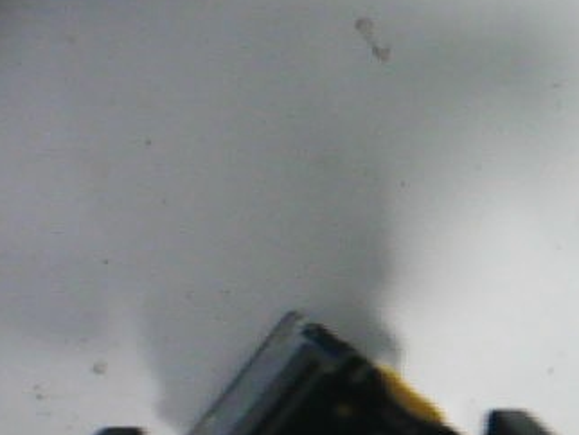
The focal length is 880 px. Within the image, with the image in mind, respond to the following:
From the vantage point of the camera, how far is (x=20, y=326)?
0.545 feet

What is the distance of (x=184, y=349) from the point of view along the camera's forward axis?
0.17 metres

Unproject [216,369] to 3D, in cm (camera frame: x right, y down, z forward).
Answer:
(-1.4, 2.9, 17.1)

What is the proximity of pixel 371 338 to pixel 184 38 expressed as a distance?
0.07 metres

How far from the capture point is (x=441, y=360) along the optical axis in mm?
176

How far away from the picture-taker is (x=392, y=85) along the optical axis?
0.17 meters

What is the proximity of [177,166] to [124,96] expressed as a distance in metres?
0.02

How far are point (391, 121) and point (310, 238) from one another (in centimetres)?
2.7

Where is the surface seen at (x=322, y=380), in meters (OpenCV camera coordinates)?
(0.004, 0.021, 0.111)

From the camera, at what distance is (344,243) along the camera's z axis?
6.72 inches

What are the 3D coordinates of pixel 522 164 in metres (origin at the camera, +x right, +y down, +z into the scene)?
(0.046, -0.011, 0.172)

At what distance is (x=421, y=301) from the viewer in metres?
0.17

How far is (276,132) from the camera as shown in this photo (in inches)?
6.56

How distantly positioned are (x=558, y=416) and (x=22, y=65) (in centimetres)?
12.5

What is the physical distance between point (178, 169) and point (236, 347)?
1.42 inches

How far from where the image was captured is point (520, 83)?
0.17m

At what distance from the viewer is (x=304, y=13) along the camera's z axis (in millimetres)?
165

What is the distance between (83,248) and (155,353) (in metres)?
0.02
